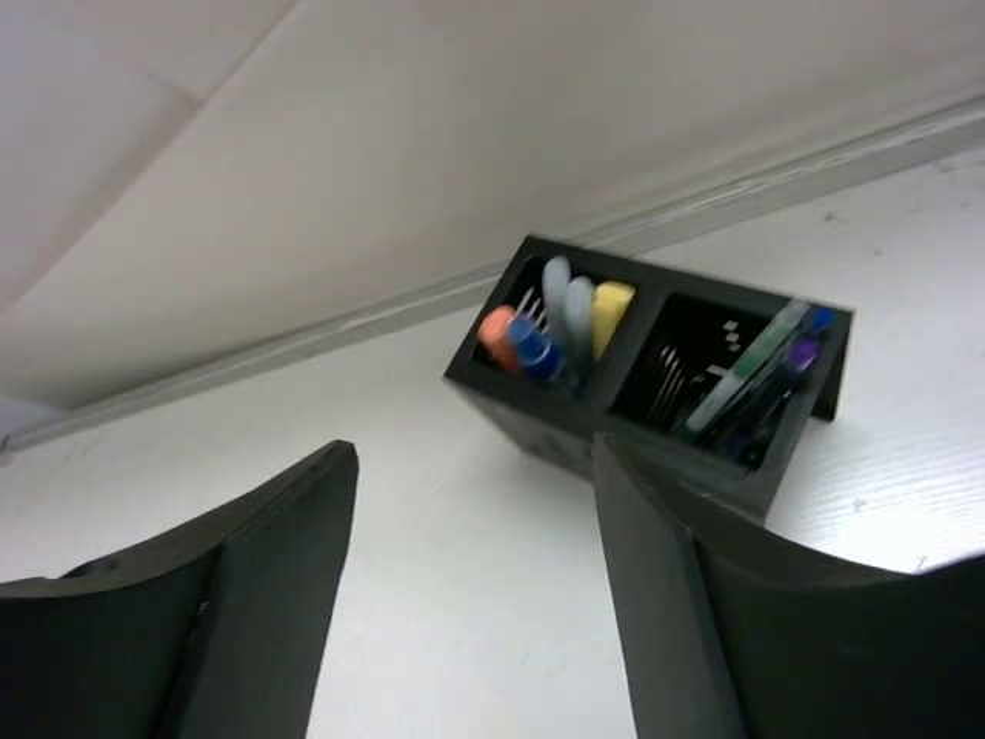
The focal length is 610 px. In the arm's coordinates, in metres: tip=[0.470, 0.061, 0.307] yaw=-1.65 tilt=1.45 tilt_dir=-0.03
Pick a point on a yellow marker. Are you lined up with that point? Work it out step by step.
Yellow marker: pixel (613, 296)
Going straight down, the gripper lands at: (670, 632)
Error right in the picture ≈ 0.016 m, after correcting for the viewing angle (in raw pixels, the point is left of the landing spot)
Error up in the picture ≈ 0.150 m
Picture right, in the arm's axes = (cos(yaw), sin(yaw)) = (cos(-1.65), sin(-1.65)) = (-0.079, -0.997)
Picture up, in the arm's axes = (-sin(yaw), cos(yaw)) = (0.997, -0.079)
Move = error right * picture right + error up * picture up = 0.016 * (-0.079, -0.997) + 0.150 * (0.997, -0.079) = (0.148, -0.028) m
Goal = tip + move = (0.470, 0.061) + (0.148, -0.028) = (0.618, 0.033) m
Distance to move = sqrt(0.148^2 + (-0.028)^2) = 0.151 m
Lined up (within 0.02 m)? 0.151 >= 0.02, so no
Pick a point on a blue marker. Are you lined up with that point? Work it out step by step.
Blue marker: pixel (539, 354)
Going straight down, the gripper lands at: (670, 632)
Error right in the picture ≈ -0.027 m
Error up in the picture ≈ 0.121 m
Picture right, in the arm's axes = (cos(yaw), sin(yaw)) = (cos(-1.65), sin(-1.65)) = (-0.079, -0.997)
Picture up, in the arm's axes = (-sin(yaw), cos(yaw)) = (0.997, -0.079)
Move = error right * picture right + error up * picture up = -0.027 * (-0.079, -0.997) + 0.121 * (0.997, -0.079) = (0.123, 0.017) m
Goal = tip + move = (0.470, 0.061) + (0.123, 0.017) = (0.593, 0.078) m
Distance to move = sqrt(0.123^2 + 0.017^2) = 0.124 m
Lined up (within 0.02 m)? 0.124 >= 0.02, so no
